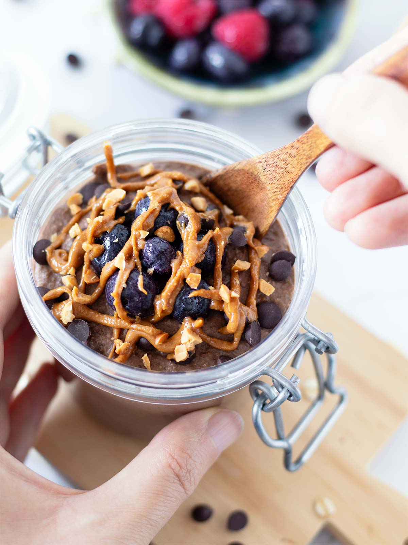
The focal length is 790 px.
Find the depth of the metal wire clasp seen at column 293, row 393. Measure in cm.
~23.6 centimetres.
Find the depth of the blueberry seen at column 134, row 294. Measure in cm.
~22.7 centimetres.
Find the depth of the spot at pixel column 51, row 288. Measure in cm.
~24.8 centimetres.
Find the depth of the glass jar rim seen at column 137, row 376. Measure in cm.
~22.4 centimetres.
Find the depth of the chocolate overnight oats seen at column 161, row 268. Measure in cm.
~23.1 centimetres.
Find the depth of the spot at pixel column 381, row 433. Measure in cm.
~31.8 centimetres.
